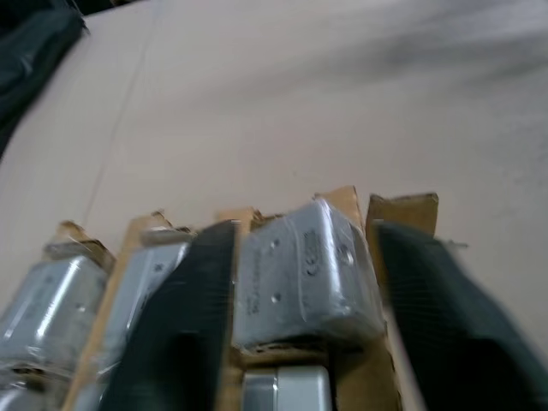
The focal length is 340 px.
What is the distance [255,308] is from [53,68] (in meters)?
0.465

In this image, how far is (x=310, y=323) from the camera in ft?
0.282

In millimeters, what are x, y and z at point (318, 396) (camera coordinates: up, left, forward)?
(-47, -10, 83)

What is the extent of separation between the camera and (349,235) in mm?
107

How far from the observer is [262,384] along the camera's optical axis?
88 mm

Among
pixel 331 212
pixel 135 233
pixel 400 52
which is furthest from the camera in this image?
pixel 400 52

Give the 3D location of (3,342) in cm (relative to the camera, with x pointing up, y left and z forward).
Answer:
(-4.5, 9.0, 11.0)

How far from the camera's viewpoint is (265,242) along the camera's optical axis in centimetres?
11.5

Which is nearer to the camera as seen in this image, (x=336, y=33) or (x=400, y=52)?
(x=400, y=52)

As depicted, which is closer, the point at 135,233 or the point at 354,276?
the point at 354,276

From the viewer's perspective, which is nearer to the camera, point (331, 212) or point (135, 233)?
point (331, 212)

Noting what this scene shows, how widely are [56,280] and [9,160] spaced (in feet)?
0.798

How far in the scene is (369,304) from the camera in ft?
0.303

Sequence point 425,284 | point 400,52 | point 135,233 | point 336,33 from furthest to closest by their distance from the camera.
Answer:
1. point 336,33
2. point 400,52
3. point 135,233
4. point 425,284

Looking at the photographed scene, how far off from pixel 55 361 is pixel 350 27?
33.8cm

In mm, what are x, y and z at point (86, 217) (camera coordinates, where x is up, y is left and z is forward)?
(-7, 127, 224)

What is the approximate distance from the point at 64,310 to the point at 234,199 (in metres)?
0.106

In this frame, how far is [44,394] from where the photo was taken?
0.343 ft

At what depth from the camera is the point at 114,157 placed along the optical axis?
266 mm

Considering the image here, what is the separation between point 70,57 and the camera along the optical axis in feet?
1.457

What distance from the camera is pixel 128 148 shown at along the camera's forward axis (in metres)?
0.270

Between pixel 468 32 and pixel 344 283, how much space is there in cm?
27.7

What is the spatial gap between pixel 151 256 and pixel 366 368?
82 millimetres
